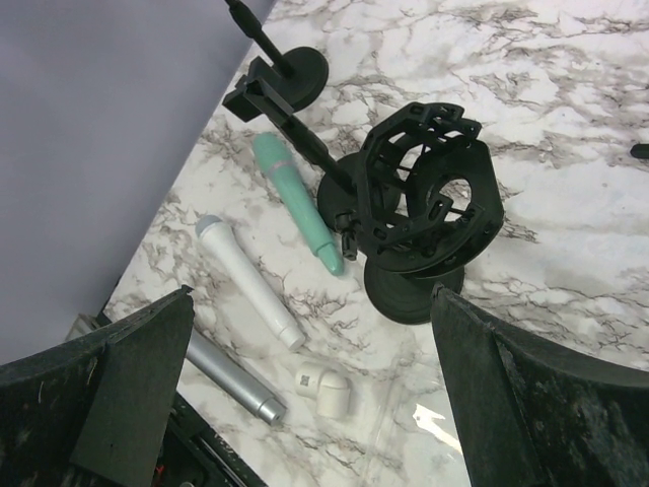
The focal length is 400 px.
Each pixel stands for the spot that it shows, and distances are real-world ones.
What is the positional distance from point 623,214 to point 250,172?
465mm

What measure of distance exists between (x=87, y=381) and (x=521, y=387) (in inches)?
3.58

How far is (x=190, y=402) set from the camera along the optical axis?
0.535 meters

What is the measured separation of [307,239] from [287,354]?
0.143m

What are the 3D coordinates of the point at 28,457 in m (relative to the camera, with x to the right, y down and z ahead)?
(-0.051, 0.036, 0.068)

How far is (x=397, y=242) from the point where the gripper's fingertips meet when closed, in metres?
0.087

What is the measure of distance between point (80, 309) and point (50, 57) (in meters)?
0.401

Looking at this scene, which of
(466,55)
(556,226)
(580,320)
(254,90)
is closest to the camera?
(254,90)

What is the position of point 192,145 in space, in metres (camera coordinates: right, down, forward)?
(-0.250, -0.185, 0.734)

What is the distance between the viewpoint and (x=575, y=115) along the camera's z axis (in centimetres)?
41.3

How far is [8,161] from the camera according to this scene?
52.9cm

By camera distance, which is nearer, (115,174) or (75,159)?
(75,159)

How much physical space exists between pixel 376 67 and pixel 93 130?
0.430 m

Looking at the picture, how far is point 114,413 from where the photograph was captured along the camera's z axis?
0.306ft

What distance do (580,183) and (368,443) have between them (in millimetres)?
342

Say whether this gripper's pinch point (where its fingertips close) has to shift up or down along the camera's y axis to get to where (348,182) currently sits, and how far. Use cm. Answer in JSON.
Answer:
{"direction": "up", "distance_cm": 9.4}

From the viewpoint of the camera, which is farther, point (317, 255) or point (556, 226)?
point (317, 255)

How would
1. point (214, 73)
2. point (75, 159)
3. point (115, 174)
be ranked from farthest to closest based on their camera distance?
point (214, 73) → point (115, 174) → point (75, 159)

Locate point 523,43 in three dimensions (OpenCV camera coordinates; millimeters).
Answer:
(231, -238, 462)

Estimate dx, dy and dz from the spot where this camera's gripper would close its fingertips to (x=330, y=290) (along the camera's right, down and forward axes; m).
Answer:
(0.010, 0.035, 0.338)

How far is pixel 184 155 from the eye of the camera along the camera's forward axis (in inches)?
28.61

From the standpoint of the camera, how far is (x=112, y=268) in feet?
2.294

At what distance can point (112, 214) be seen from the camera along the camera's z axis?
2.177 feet

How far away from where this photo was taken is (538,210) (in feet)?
1.322

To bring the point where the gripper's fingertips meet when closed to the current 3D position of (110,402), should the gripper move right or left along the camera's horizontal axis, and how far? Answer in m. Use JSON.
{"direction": "left", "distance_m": 0.045}

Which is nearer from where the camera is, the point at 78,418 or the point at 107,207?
the point at 78,418

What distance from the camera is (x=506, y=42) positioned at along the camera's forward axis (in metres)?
0.472
